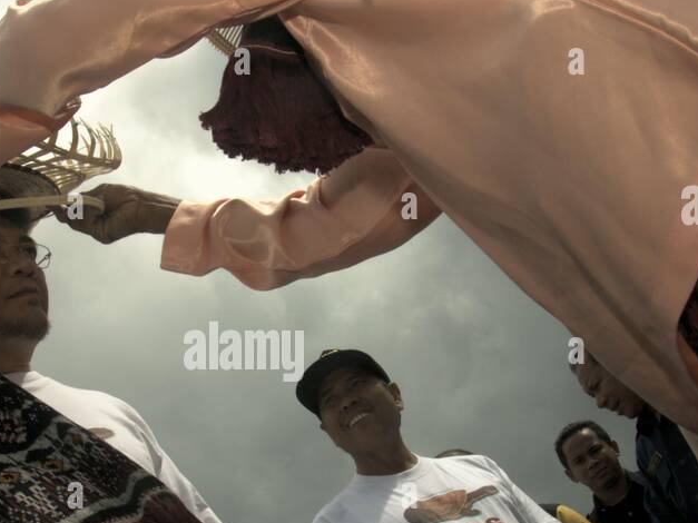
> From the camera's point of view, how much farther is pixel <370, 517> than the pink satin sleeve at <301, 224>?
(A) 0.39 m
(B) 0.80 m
B
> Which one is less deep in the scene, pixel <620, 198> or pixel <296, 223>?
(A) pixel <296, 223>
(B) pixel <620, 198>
B
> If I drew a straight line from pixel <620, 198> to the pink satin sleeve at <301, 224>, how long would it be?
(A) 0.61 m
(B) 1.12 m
A
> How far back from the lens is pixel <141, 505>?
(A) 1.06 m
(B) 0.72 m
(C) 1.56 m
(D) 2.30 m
C
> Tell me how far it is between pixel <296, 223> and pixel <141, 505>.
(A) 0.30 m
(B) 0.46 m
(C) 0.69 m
B
